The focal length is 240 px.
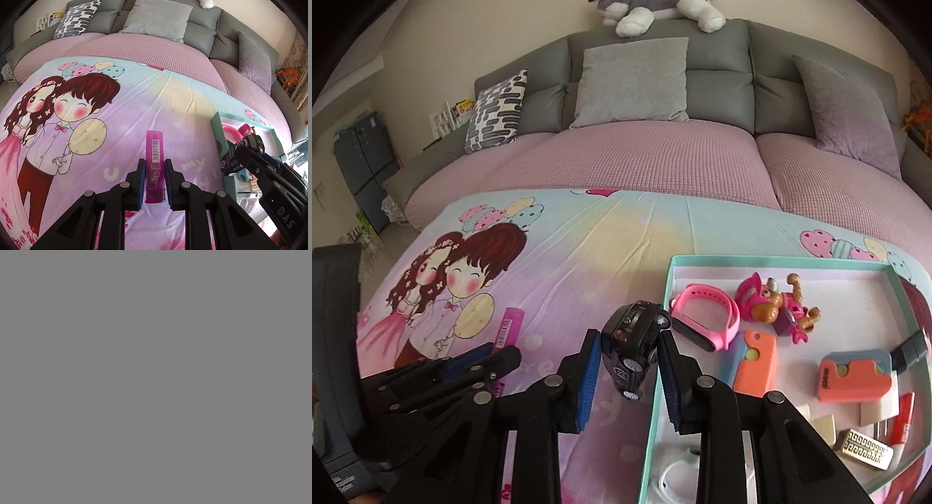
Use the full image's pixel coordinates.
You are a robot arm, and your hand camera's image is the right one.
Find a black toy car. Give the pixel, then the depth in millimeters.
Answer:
[635,341], 104 millimeters

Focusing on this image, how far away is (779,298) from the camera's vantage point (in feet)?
0.529

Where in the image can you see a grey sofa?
(720,97)

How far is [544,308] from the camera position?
231mm

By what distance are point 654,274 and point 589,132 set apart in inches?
23.44

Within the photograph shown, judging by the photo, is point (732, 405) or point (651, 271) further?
point (651, 271)

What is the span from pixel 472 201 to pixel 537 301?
394 mm

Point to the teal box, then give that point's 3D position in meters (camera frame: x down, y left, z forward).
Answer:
(777,262), at (-0.012, -0.142, 0.193)

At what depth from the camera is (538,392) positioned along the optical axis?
0.071 m

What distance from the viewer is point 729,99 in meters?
0.601

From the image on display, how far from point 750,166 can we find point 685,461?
1.629 ft

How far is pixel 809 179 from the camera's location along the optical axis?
1.125ft

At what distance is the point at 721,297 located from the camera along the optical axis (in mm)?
186

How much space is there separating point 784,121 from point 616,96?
0.572m

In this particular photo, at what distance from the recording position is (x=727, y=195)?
0.347 metres

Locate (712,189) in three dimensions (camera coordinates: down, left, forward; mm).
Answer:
(-140, -141, 357)

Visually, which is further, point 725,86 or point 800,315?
point 725,86

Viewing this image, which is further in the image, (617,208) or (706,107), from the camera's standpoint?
(706,107)

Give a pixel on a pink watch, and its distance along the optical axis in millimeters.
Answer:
(706, 314), 197 millimeters

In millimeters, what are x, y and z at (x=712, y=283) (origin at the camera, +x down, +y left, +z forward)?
(9, -81, 216)

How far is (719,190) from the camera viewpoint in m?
0.355
